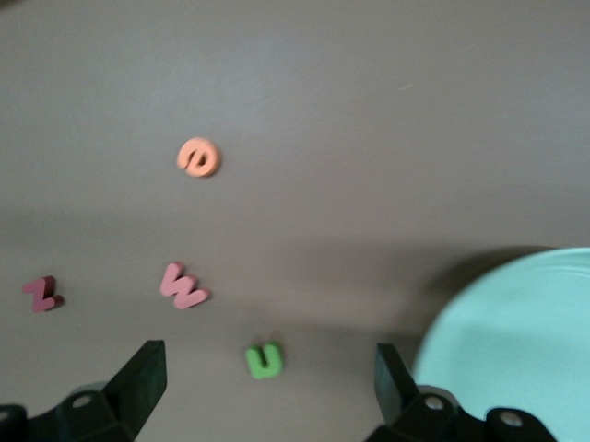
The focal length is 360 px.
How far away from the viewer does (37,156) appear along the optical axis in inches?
10.45

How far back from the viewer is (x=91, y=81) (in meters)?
0.25

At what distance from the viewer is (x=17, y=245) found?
27.7 cm

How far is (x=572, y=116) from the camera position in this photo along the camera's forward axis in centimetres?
22.3

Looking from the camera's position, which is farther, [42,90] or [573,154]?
[42,90]

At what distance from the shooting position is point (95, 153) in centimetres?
26.0

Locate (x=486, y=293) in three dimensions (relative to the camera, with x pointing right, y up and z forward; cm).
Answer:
(12.3, -4.6, 23.0)

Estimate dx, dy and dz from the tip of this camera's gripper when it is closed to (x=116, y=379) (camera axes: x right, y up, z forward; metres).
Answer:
(-0.050, 0.007, -0.045)

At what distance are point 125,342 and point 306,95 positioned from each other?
0.23 m

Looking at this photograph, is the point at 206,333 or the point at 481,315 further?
the point at 206,333

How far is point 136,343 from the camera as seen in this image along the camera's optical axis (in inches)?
10.90

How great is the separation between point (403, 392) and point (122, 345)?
0.24m

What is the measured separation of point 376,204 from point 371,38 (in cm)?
10.9

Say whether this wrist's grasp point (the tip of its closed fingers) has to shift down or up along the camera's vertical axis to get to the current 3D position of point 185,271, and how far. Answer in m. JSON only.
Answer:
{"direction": "up", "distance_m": 0.023}

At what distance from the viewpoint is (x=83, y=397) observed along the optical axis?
108mm

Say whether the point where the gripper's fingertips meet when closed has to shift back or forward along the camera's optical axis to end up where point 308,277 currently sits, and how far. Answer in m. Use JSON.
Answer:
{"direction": "forward", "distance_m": 0.092}

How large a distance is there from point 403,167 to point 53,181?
25.6cm

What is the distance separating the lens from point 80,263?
27.3 cm

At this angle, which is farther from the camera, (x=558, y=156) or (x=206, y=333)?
(x=206, y=333)

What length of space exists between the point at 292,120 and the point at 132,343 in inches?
8.28

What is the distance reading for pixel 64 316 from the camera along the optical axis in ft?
0.92

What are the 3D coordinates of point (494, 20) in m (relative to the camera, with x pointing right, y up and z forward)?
(0.124, 0.127, 0.221)

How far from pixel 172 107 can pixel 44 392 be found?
0.26 metres

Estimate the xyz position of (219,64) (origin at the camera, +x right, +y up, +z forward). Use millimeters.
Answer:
(-53, 108, 243)

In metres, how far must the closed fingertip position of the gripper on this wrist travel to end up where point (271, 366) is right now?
0.11
